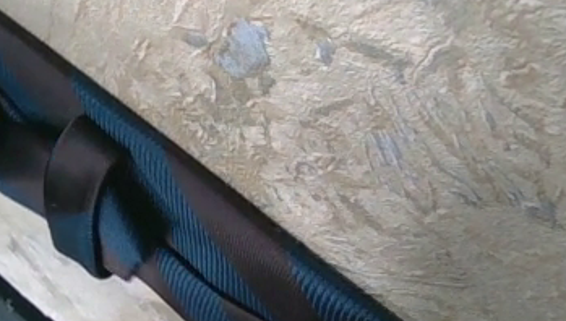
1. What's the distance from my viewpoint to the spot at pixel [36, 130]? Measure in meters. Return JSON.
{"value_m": 0.184}
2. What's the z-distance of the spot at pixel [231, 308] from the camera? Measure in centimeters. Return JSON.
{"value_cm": 16.5}
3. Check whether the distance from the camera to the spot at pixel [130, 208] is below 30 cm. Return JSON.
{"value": true}
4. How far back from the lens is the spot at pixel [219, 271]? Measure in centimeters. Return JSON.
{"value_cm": 15.9}
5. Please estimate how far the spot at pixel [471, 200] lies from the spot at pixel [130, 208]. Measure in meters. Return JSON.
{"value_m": 0.091}
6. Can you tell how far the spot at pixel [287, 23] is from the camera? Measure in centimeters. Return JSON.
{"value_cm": 10.6}
